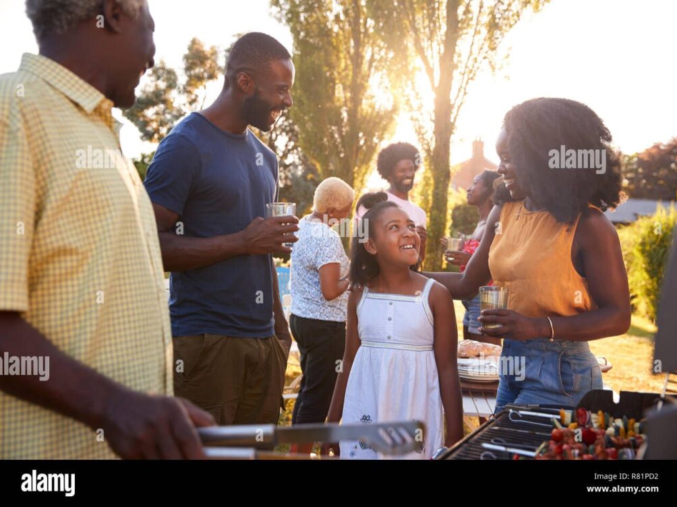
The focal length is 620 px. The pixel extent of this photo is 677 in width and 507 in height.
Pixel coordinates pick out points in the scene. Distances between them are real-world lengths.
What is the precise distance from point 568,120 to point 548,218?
1.56ft

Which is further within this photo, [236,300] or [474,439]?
[236,300]

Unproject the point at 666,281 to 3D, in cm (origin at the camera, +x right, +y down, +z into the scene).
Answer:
(65, 6, 122)

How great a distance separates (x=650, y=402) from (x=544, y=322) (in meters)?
0.57

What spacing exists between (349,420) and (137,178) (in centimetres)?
219

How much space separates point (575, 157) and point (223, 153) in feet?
5.50

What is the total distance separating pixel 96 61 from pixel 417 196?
1398 cm

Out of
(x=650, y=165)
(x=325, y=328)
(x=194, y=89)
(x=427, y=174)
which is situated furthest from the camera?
(x=650, y=165)

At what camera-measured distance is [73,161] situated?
1.39m

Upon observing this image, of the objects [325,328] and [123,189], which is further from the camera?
[325,328]

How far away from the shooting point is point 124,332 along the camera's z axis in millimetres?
1453

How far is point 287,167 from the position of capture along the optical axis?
104 feet

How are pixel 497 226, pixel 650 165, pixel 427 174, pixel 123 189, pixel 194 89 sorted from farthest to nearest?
pixel 650 165 > pixel 194 89 > pixel 427 174 > pixel 497 226 > pixel 123 189

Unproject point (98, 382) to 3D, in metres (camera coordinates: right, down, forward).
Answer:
(-0.50, 0.27, 1.27)

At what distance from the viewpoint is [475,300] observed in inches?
255

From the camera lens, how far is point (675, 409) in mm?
1039

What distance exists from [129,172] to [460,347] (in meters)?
3.30

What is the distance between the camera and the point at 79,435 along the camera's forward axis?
1.40 metres

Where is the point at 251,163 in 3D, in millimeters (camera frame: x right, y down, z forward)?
(-452, -468, 3192)

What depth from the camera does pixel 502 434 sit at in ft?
6.89

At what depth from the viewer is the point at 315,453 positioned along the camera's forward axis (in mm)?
5555

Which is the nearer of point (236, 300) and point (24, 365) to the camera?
point (24, 365)

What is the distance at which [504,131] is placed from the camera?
10.2 ft
